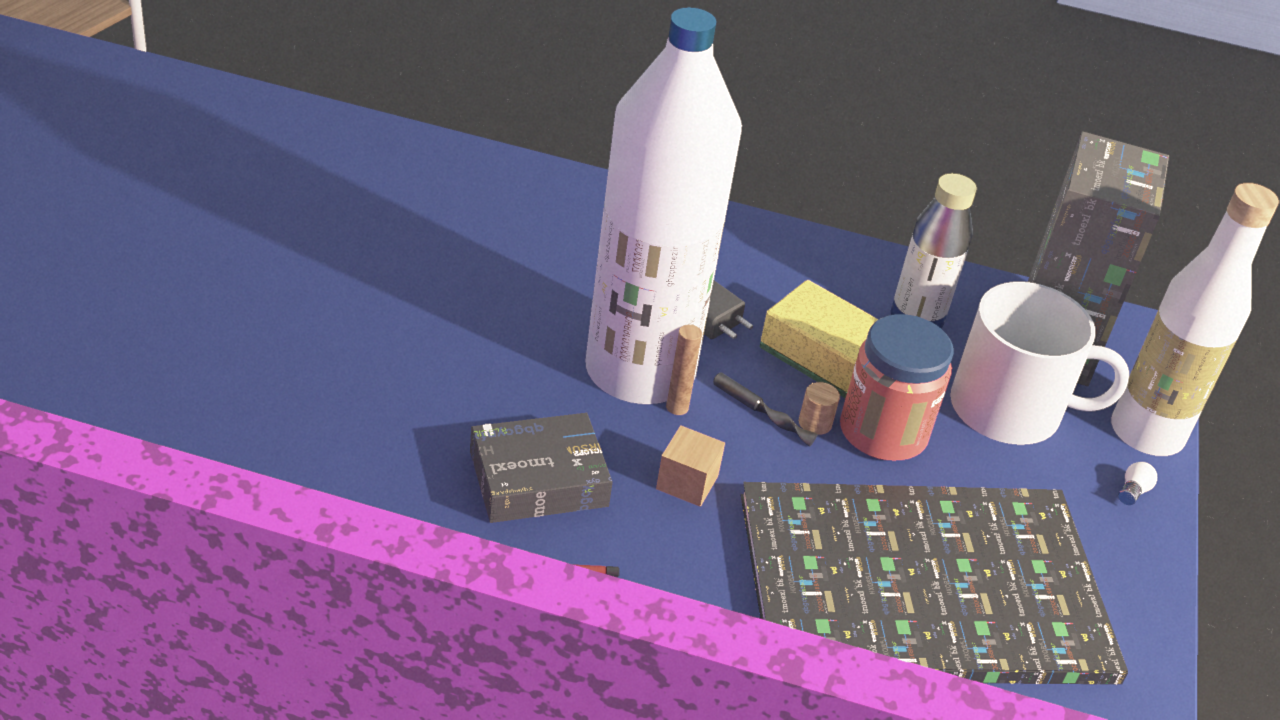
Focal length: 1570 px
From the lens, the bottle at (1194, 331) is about 114.9 centimeters away.
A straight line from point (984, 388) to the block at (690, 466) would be 25.1 centimeters long.
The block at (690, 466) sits 111.6 centimeters from the camera.
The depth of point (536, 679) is 48.9 centimeters.
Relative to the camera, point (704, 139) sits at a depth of 105.5 centimeters.
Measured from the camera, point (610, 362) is 119.2 centimeters away.
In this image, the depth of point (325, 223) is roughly 132.9 centimeters.
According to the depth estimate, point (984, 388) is 120.3 centimeters from the camera.
